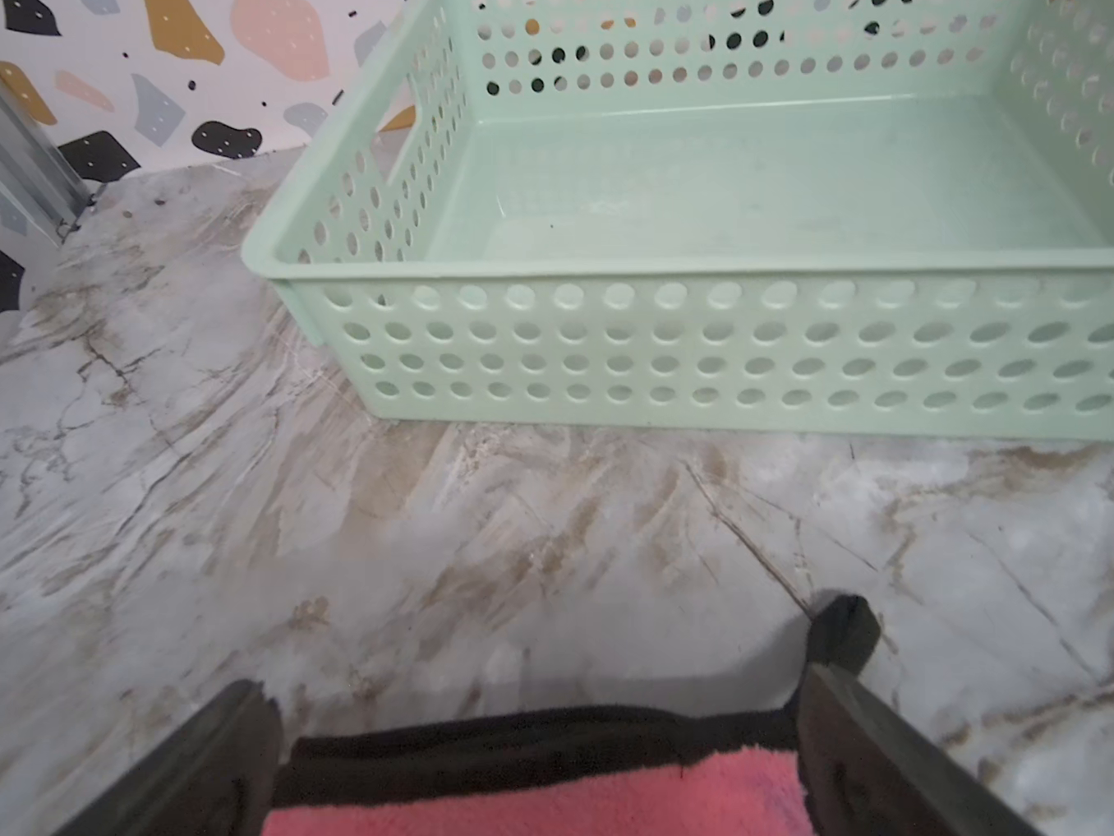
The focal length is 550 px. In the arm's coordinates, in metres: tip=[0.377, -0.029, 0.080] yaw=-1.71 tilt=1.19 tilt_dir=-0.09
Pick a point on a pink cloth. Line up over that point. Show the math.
Pink cloth: at (721, 809)
Spot straight below the gripper: (565, 751)
Error right in the picture ≈ 0.034 m
Error up in the picture ≈ -0.011 m
Picture right, in the arm's axes = (cos(yaw), sin(yaw)) = (cos(-1.71), sin(-1.71)) = (-0.139, -0.990)
Picture up, in the arm's axes = (-sin(yaw), cos(yaw)) = (0.990, -0.139)
Move = error right × picture right + error up × picture up = 0.034 × (-0.139, -0.990) + (-0.011) × (0.990, -0.139) = (-0.016, -0.032) m
New position = tip + move = (0.377, -0.029) + (-0.016, -0.032) = (0.361, -0.061) m
Length of the move = √((-0.016)² + (-0.032)²) = 0.036 m
Lined up before the move (within 0.02 m)? 0.036 ≥ 0.02, so no
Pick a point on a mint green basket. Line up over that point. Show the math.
Mint green basket: at (803, 182)
Spot straight below the gripper: (565, 751)
Error right in the picture ≈ 0.129 m
Error up in the picture ≈ 0.235 m
Picture right, in the arm's axes = (cos(yaw), sin(yaw)) = (cos(-1.71), sin(-1.71)) = (-0.139, -0.990)
Picture up, in the arm's axes = (-sin(yaw), cos(yaw)) = (0.990, -0.139)
Move = error right × picture right + error up × picture up = 0.129 × (-0.139, -0.990) + 0.235 × (0.990, -0.139) = (0.215, -0.160) m
New position = tip + move = (0.377, -0.029) + (0.215, -0.160) = (0.592, -0.189) m
Length of the move = √(0.215² + (-0.160)²) = 0.268 m
Lined up before the move (within 0.02 m)? 0.268 ≥ 0.02, so no
